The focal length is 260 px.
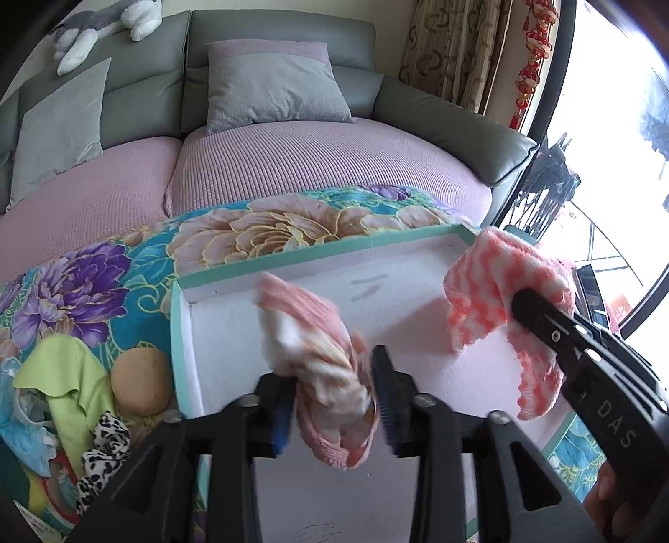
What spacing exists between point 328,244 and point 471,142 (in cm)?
70.8

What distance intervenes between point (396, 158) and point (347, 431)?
1.743ft

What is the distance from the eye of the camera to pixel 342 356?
0.297ft

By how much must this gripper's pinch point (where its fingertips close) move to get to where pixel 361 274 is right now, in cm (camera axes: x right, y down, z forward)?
(2.6, -4.7, 9.8)

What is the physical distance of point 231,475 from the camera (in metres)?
0.047

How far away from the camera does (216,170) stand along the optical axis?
14.28 inches

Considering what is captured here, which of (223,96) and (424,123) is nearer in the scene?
(223,96)

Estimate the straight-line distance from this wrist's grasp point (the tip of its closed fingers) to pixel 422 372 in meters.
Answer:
0.081

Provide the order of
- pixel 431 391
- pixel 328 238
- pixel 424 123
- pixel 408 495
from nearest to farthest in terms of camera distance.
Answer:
pixel 408 495
pixel 431 391
pixel 328 238
pixel 424 123

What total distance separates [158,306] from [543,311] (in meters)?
0.264

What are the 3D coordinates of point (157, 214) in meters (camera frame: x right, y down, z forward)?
(-0.269, -0.113, 0.314)

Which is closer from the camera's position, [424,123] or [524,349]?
[524,349]

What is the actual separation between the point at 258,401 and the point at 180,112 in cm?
89.4

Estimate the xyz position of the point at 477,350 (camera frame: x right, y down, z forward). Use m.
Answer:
(0.121, 0.053, 0.187)

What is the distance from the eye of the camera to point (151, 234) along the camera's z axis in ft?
0.767

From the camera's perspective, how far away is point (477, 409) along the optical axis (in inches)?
6.06

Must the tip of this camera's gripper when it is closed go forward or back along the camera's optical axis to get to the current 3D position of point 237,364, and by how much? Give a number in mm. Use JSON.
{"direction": "forward", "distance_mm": 31}

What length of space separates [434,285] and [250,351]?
6.77 inches

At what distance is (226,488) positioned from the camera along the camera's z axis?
1.69 inches

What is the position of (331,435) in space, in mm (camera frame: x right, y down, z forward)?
(-1, 60, 91)

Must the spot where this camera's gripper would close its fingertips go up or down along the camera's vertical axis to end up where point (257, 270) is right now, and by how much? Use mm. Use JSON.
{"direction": "up", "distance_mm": 48}

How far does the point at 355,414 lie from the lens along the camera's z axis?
91 mm

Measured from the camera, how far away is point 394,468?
127mm

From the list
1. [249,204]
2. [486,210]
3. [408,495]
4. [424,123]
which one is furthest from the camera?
[424,123]

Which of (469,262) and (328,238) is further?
(328,238)

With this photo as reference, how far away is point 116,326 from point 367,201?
321 millimetres

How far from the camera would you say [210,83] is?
47.2 centimetres
